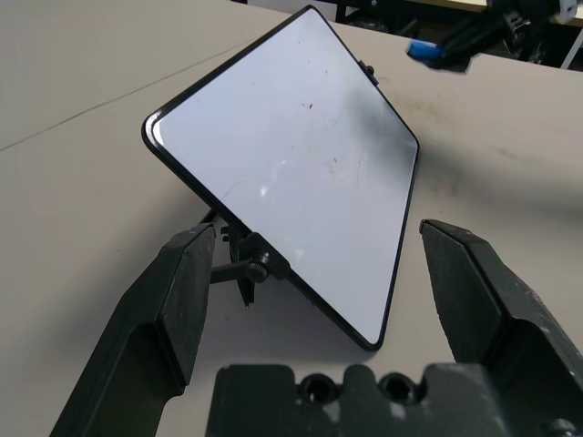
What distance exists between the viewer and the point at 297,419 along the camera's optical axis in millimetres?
54

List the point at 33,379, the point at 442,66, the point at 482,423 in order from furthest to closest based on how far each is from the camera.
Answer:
the point at 442,66
the point at 33,379
the point at 482,423

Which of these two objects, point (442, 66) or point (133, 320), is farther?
point (442, 66)

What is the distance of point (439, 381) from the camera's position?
5.8cm

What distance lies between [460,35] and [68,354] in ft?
1.293

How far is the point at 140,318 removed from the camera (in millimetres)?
73

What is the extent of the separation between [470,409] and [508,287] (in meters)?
0.037

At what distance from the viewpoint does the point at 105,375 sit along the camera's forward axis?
0.063 m

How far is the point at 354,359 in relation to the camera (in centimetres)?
23.7

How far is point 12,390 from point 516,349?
25.4cm

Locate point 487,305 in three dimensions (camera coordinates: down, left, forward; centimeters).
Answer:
(1.9, -4.4, 8.0)

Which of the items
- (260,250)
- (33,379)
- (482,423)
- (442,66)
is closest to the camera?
(482,423)

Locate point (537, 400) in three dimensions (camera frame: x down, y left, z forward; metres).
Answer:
(0.035, -0.048, 0.070)

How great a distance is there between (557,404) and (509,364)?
13mm

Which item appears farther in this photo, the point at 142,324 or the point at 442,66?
the point at 442,66

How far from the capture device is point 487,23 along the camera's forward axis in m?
0.303

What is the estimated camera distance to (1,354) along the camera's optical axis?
21.8 cm

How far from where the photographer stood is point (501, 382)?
8.0 cm

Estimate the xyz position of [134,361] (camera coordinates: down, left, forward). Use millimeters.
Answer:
(28, 31, 70)

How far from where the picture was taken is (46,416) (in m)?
0.195

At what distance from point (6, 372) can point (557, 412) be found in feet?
0.876
